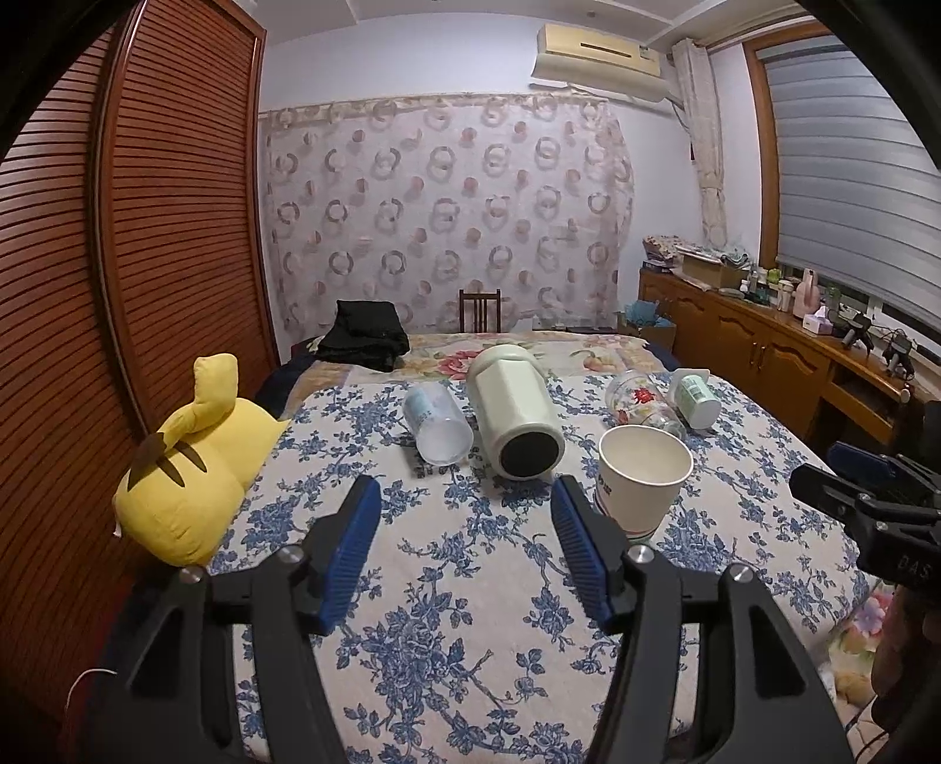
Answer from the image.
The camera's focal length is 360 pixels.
[request] need width of the frosted plastic cup located at (433, 415)
(in millimetres) Answer in JSON.
[reply] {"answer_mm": 51}
[request] checking depth order, the frosted plastic cup located at (433, 415) or the cluttered wooden dresser located at (743, 335) nearer the camera? Answer in JSON.
[reply] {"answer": "frosted plastic cup"}
[request] What's the camera's distance to the paper cup located at (645, 465) (millimetres)? Answer in JSON.
[reply] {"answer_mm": 245}
